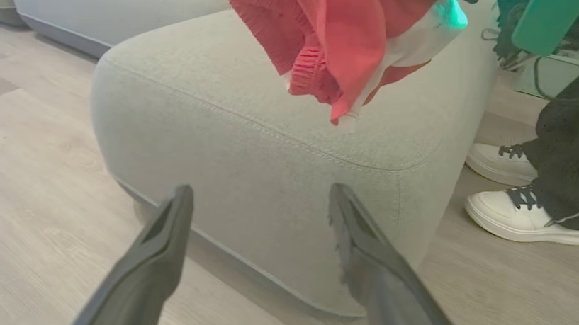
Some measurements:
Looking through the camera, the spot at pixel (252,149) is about 16.0 inches away.
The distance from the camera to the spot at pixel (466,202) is 32.4 inches.
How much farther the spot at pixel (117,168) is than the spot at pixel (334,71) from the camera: 15.8 inches.
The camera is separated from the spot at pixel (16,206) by 27.2 inches.
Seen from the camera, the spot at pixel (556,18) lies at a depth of 5.8 inches.
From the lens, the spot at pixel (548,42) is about 6.1 inches away.
